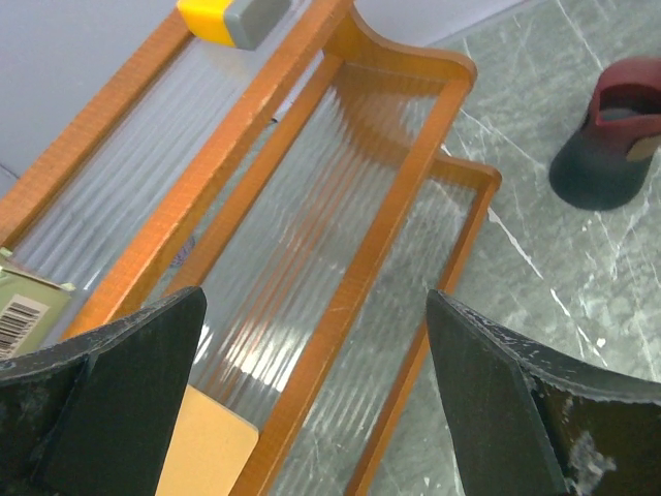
Input: Which object has the greater depth, the spot at [401, 169] or the spot at [458, 191]?
Output: The spot at [458, 191]
Input: Can you tell me which is farther away, the spot at [132, 162] or the orange wooden rack @ [382, 221]?
Output: The orange wooden rack @ [382, 221]
Input: Can you measure the spot at [341, 71] to the orange wooden rack @ [382, 221], in cm?
Output: Approximately 17.9 centimeters
Input: Find the distance between the spot at [160, 72] and the camera. Answer in cm.
Output: Approximately 22.4 centimeters
Input: Guess how far the spot at [521, 462] is from the lens. Answer in cm.
Output: Approximately 7.9 centimeters
